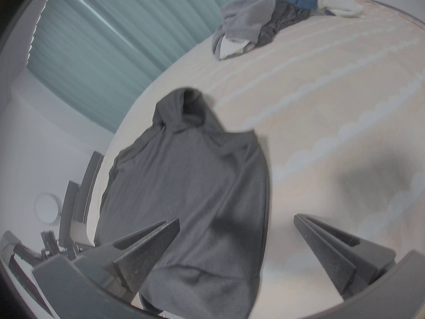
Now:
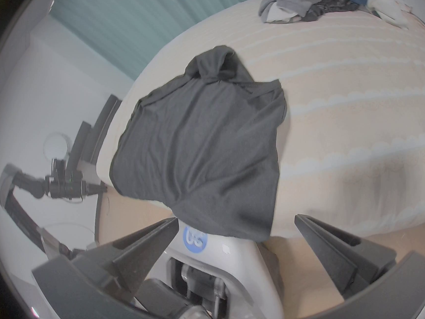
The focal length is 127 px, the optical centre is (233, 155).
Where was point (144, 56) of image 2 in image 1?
[121, 109]
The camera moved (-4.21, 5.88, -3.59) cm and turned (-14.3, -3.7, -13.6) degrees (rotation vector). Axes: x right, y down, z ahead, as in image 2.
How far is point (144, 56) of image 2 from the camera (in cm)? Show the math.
In image 1: (121, 109)
Lens distortion: too large to triangulate
Depth ~ 141.2 cm
